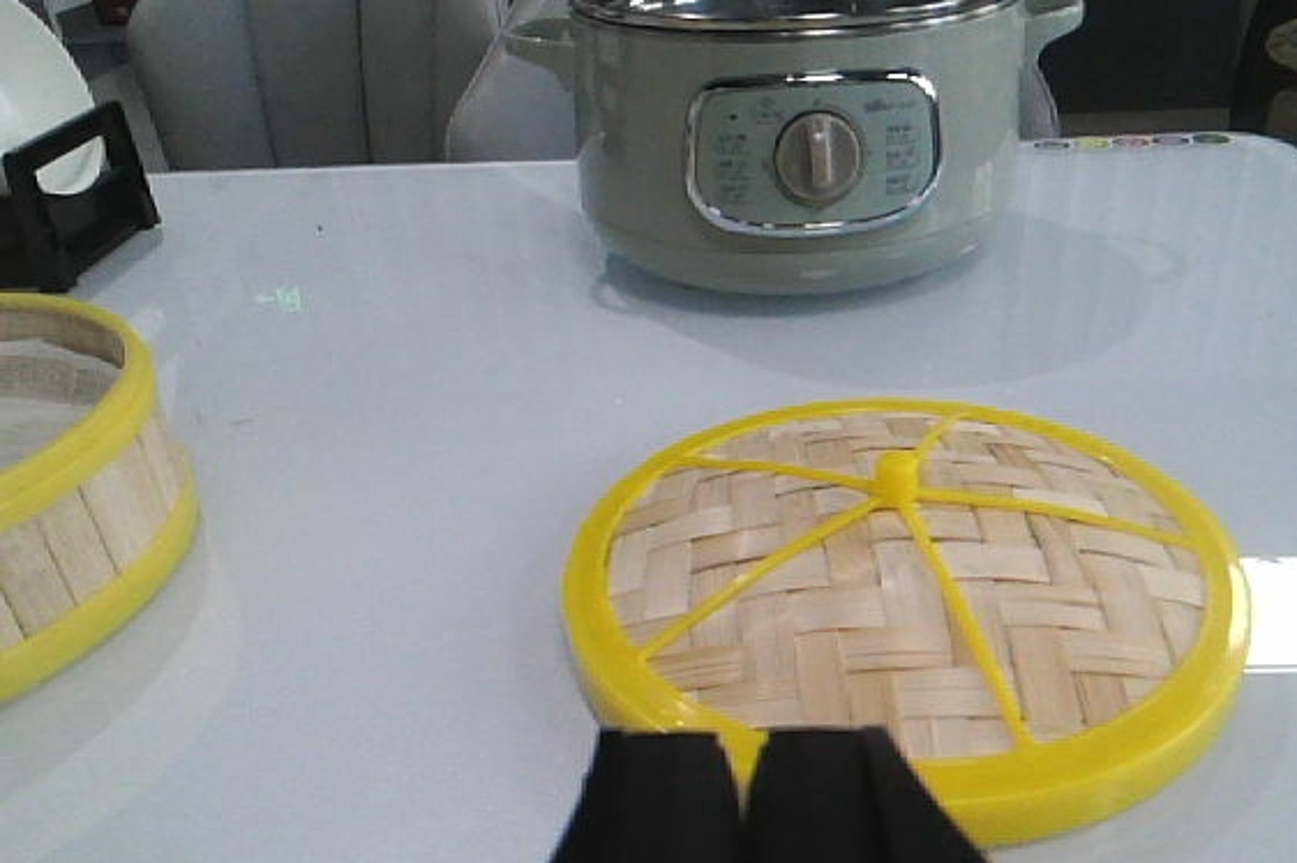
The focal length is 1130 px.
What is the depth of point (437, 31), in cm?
141.7
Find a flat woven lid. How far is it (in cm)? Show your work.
Position in the image: (905, 587)
Edge pixels: (591, 516), (1234, 694)
Apparent size = sqrt((1234 - 591)^2 + (694 - 516)^2) = 667 px
Real size ≈ 21.6 cm
Distance from the camera = focal length * real size / apparent size = 1130 * 21.6 / 667 = 36.6 cm
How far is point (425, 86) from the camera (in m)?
1.45
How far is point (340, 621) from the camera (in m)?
0.40
